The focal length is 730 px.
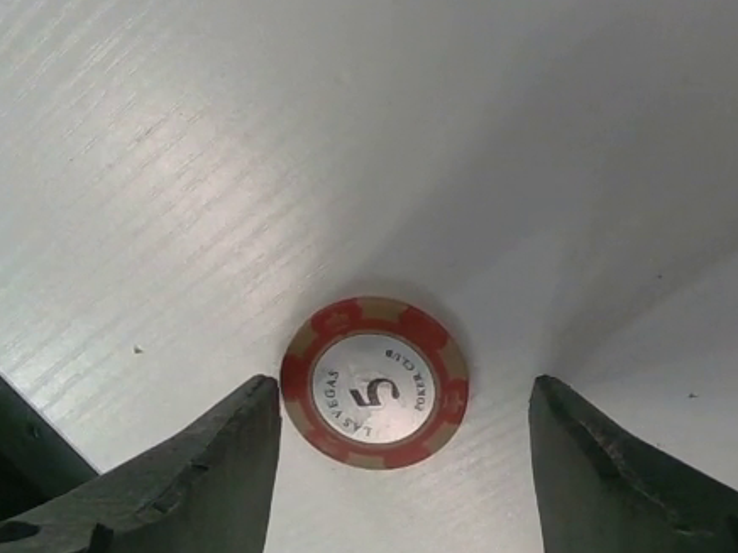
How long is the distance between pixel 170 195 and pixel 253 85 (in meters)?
0.03

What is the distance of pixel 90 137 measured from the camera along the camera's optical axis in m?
0.15

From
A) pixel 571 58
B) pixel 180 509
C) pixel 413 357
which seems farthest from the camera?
pixel 413 357

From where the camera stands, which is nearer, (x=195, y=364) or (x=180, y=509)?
(x=180, y=509)

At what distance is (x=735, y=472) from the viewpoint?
0.15m

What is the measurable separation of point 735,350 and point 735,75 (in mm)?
54

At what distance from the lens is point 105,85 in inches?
5.61

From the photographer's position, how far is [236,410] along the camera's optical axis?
0.394ft

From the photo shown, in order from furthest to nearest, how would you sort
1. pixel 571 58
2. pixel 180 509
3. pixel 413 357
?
pixel 413 357
pixel 571 58
pixel 180 509

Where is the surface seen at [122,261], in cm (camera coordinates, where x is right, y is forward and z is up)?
(-5.1, 15.5, 0.3)

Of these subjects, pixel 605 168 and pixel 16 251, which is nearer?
pixel 605 168

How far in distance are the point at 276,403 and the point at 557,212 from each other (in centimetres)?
6.5

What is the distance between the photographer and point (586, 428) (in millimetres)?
108

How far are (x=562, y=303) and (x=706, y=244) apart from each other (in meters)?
0.03

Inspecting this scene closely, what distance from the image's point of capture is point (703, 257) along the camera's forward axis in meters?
0.14

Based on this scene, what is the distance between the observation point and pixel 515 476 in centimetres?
15.9

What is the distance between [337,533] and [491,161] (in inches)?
3.70

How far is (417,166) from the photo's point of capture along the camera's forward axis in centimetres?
13.9

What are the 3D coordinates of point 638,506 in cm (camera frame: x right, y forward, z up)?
(3.1, 8.0, -2.6)

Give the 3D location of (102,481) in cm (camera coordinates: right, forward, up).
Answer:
(-3.3, 9.2, -2.6)

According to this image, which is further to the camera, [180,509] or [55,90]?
[55,90]

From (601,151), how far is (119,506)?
10.0cm

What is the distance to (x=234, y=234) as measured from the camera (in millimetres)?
149
